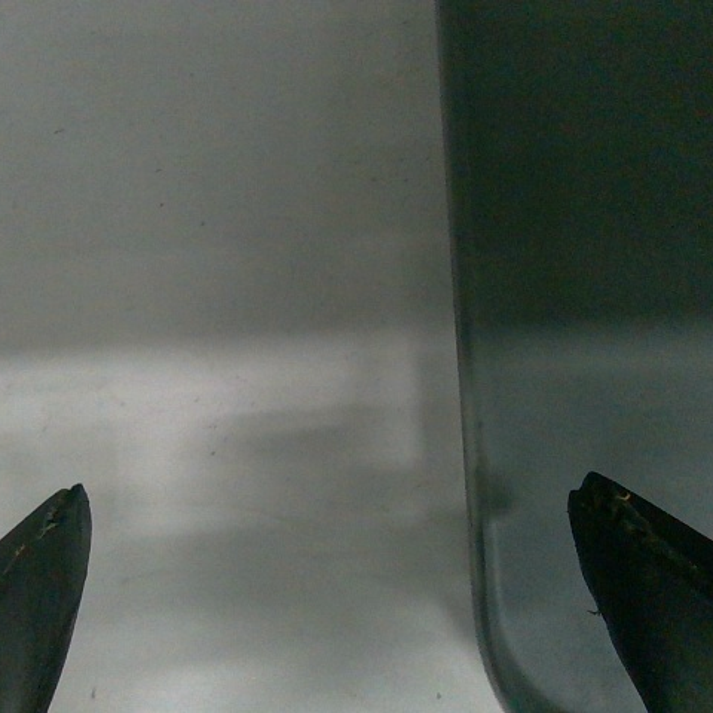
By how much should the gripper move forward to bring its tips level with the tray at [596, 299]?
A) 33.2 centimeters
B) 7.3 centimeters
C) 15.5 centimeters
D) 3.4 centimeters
D
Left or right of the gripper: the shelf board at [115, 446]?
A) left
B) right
A
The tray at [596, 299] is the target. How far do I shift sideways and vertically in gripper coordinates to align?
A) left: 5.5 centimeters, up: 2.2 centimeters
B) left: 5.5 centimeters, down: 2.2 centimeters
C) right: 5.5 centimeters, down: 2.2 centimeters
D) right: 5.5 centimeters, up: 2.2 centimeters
D
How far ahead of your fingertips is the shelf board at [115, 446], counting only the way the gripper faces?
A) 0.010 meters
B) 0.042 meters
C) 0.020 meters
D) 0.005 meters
C
